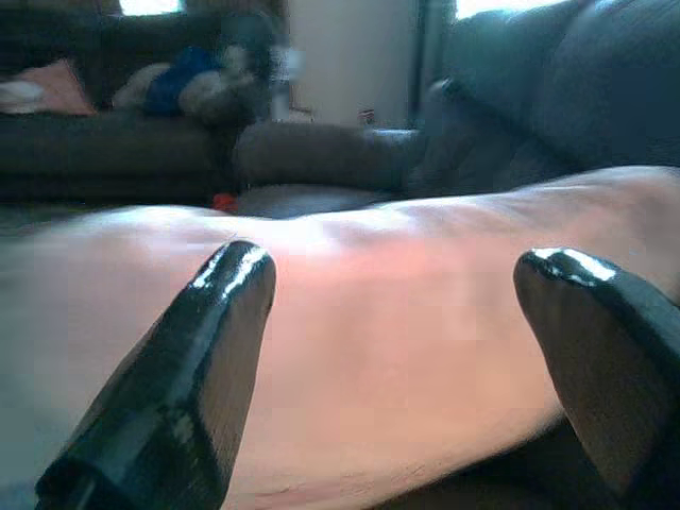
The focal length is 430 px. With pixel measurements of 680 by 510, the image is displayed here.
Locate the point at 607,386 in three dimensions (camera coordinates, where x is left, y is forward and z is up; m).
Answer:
(-0.043, 0.070, -0.022)

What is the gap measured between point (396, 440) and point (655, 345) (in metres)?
0.22

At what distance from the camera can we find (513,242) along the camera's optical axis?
26.8 centimetres

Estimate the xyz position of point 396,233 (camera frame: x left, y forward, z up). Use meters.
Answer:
(-0.031, 0.243, 0.010)

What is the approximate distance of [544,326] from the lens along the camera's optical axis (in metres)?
0.09

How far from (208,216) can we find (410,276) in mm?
108

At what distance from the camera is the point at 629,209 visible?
29.5 centimetres

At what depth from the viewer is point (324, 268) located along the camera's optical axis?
215 mm

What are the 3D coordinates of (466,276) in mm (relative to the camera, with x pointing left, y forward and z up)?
(-72, 247, -15)

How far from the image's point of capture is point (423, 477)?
0.30m

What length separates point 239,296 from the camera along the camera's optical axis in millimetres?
75

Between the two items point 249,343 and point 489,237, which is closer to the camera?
point 249,343

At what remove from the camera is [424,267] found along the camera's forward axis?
0.24 m

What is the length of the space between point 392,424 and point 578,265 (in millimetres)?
192

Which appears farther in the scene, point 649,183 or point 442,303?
point 649,183

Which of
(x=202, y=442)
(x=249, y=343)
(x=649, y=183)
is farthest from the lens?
(x=649, y=183)

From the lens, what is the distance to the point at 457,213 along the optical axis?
27.2 cm

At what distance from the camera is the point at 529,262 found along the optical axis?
0.315 ft

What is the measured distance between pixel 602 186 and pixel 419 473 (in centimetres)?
23.8

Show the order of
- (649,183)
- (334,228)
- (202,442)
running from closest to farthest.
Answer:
(202,442), (334,228), (649,183)

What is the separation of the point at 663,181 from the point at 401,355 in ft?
0.78
